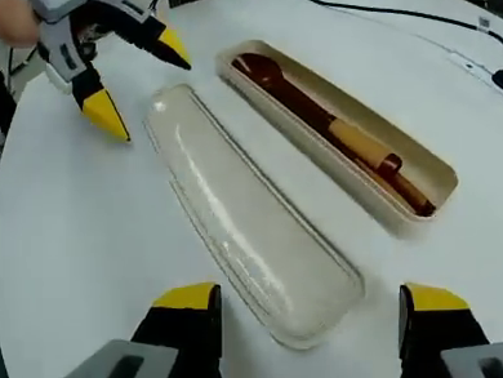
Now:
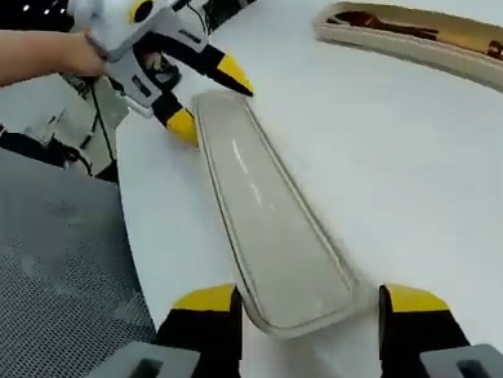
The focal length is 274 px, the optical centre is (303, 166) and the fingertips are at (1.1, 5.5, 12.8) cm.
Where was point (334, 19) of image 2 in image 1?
[240, 61]
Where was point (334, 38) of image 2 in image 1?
[230, 79]
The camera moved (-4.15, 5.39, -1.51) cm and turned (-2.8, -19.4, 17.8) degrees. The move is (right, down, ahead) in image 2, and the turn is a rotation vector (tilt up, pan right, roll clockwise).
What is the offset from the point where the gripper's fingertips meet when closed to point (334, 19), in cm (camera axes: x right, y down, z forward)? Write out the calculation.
In image 1: (240, 61)
Lens distortion: too large to triangulate
Estimated depth ≈ 26.3 cm
Right of the camera ≈ 3.3 cm
Down from the camera ≈ -15.7 cm
From the fingertips = (right, down, depth) - fingertips = (3.3, -15.7, 26.3) - (1.1, 5.5, 12.8) = (2.2, -21.2, 13.5) cm
Is that point where the fingertips would close? no
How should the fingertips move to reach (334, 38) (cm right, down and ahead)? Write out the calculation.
In image 1: (230, 79)
Lens distortion: too large to triangulate
Estimated depth ≈ 26.6 cm
Right of the camera ≈ 3.3 cm
Down from the camera ≈ -13.6 cm
From the fingertips = (right, down, depth) - fingertips = (3.3, -13.6, 26.6) - (1.1, 5.5, 12.8) = (2.2, -19.1, 13.8) cm
Is that point where the fingertips would close? no
